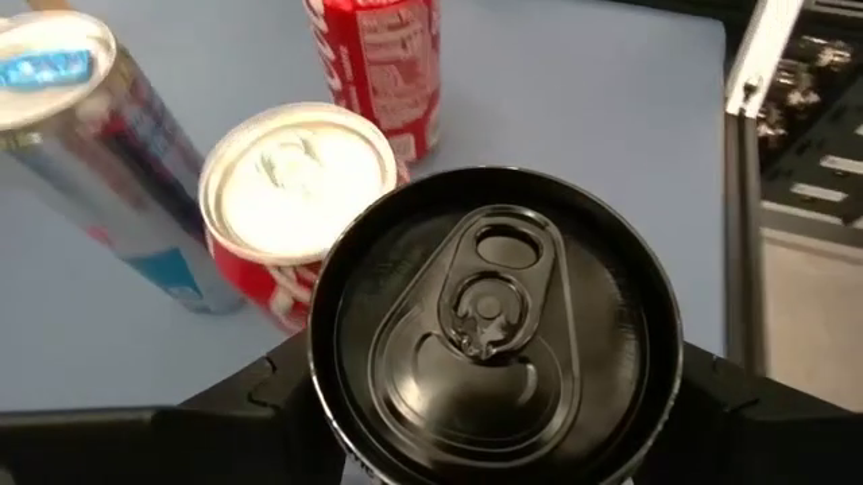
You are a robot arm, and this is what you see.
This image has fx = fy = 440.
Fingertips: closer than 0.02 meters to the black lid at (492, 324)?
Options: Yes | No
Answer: No
